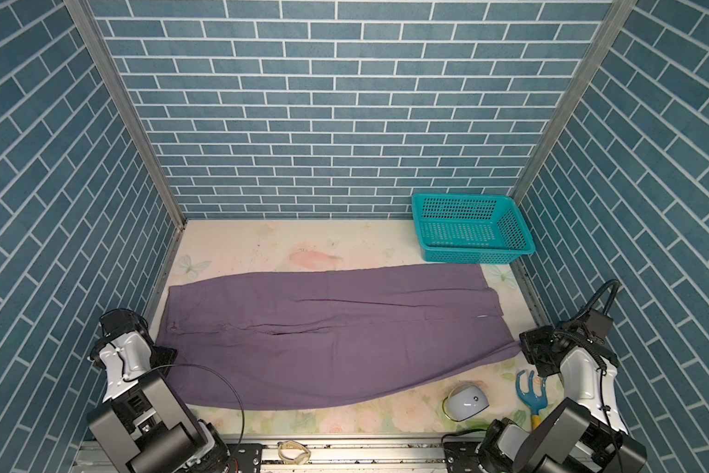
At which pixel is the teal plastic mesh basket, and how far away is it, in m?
(448, 228), 1.217 m
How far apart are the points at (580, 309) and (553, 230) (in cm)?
39.3
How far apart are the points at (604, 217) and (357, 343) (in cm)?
68.6
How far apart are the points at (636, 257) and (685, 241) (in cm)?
10.3
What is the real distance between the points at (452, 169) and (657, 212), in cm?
53.3
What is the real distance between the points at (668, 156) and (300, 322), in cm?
89.9
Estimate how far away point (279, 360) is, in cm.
91.4
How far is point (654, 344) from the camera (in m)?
0.691
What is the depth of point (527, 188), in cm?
113.4
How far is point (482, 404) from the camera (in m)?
0.763
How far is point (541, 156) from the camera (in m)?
1.035
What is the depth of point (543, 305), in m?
1.064
